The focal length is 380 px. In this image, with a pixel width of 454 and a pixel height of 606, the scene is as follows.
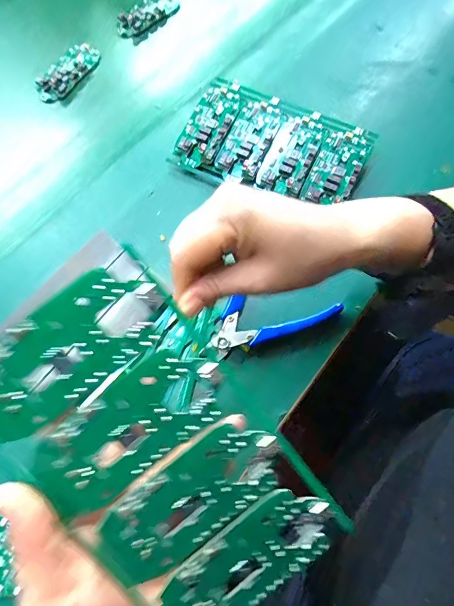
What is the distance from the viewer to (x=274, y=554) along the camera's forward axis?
19.7 cm

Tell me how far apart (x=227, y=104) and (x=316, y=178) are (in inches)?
5.14

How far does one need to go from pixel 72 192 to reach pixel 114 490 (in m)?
0.334

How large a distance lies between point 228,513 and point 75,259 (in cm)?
25.8

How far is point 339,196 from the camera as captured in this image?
14.81 inches

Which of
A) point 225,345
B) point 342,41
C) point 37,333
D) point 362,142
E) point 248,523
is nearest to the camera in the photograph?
point 37,333

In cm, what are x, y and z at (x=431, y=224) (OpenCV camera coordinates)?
(14.0, -5.4, 25.6)

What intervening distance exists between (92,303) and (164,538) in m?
0.122

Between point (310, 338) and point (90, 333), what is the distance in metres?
0.219

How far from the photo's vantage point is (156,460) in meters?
0.183

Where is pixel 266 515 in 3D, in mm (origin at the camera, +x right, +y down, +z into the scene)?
(20, 110, 194)

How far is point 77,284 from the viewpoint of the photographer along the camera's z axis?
0.568 ft

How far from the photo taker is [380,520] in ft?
1.060

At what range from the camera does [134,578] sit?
0.187 metres

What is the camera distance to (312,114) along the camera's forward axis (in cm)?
40.6

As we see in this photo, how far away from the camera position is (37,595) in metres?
0.156

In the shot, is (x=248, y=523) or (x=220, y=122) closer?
(x=248, y=523)

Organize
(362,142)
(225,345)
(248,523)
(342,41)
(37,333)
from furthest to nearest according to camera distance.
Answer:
1. (342,41)
2. (362,142)
3. (225,345)
4. (248,523)
5. (37,333)

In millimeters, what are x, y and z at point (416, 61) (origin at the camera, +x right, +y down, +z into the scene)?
(235, -300, 466)

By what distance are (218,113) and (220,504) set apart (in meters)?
0.379

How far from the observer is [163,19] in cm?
50.1

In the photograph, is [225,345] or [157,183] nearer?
[225,345]

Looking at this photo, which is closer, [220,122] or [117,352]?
[117,352]
